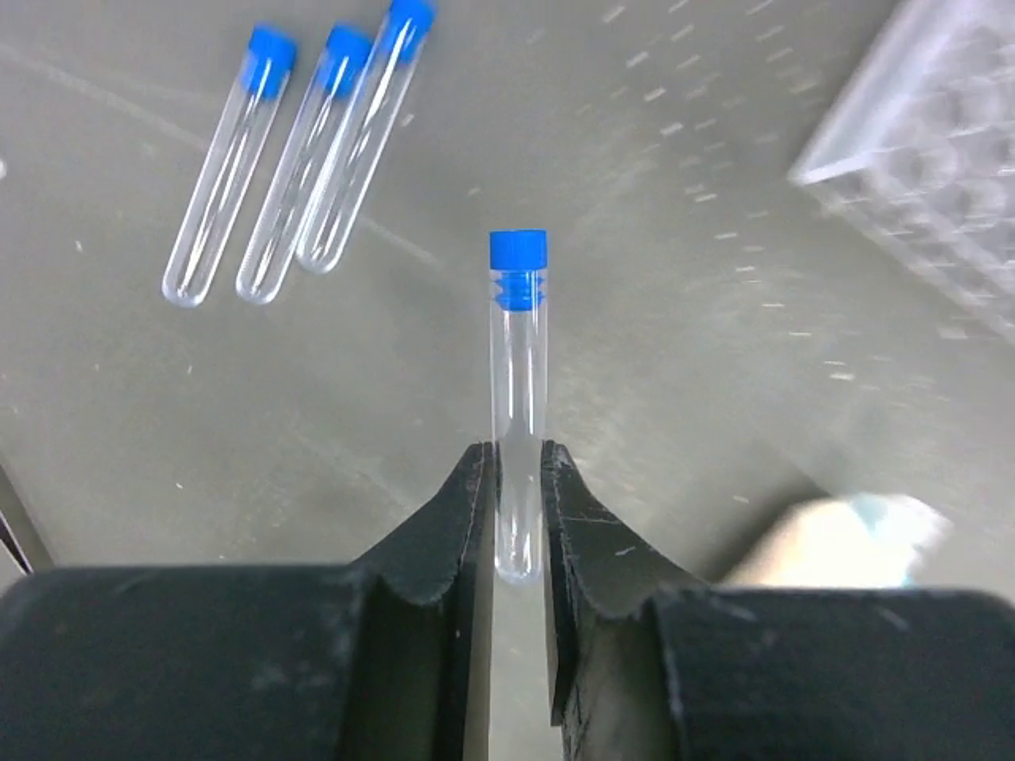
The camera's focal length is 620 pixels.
est. length of the blue-capped tube at column 251, row 103:
3.4 in
the blue-capped tube at column 251, row 103 physical width:
0.6 in
